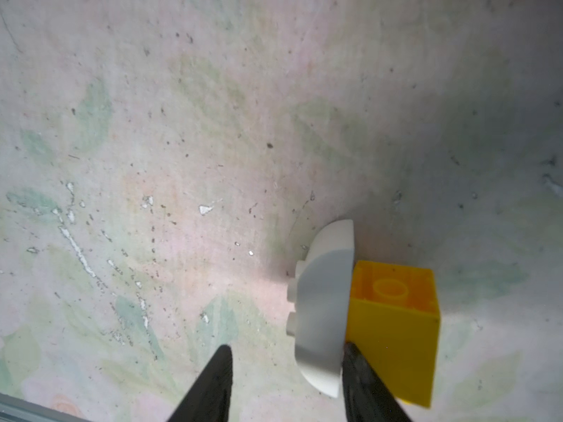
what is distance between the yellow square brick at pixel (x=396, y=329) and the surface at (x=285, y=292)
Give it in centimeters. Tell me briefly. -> Close to 6.0 centimeters.
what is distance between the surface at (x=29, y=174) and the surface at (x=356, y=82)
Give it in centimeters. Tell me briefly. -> Close to 17.4 centimeters.
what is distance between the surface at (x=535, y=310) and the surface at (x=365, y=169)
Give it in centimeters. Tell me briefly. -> Close to 10.0 centimeters.
